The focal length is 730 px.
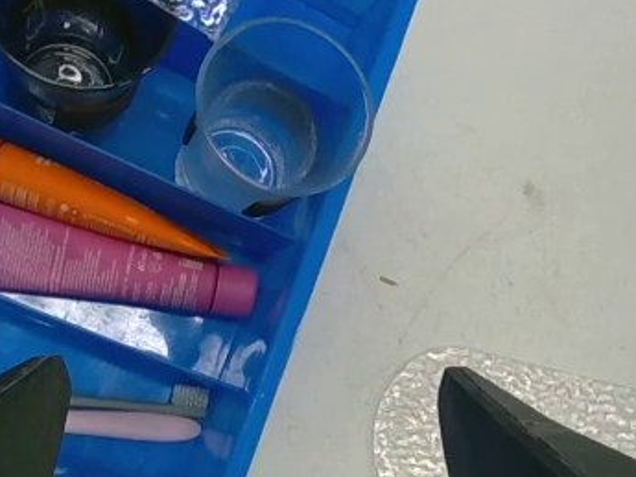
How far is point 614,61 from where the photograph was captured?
0.559 meters

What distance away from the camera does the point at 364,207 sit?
461 mm

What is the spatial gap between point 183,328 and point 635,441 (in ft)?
1.066

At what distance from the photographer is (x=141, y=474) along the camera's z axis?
0.376 meters

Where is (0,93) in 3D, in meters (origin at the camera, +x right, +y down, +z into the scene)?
(-0.152, -0.070, 0.343)

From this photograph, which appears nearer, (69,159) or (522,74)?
(69,159)

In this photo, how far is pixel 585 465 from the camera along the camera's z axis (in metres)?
0.091

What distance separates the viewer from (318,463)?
41.8 cm

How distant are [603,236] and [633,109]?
0.342ft

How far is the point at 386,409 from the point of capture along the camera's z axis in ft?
1.441

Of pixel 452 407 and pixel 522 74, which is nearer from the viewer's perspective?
pixel 452 407

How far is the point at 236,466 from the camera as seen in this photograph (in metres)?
0.318

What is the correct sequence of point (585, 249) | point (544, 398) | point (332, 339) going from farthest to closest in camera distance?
point (585, 249) > point (544, 398) > point (332, 339)

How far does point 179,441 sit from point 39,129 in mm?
174

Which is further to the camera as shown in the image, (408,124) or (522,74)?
(522,74)

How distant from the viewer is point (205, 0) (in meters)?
0.309

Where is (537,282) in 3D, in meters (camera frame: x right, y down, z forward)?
(0.147, 0.030, 0.497)

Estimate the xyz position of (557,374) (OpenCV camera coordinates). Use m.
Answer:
(0.160, 0.092, 0.489)

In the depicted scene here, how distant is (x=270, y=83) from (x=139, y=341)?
0.498 ft

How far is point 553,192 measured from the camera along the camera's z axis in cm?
51.7

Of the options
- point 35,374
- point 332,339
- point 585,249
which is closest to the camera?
point 35,374

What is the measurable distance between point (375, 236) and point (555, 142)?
0.161 m

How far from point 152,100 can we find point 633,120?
0.356 m
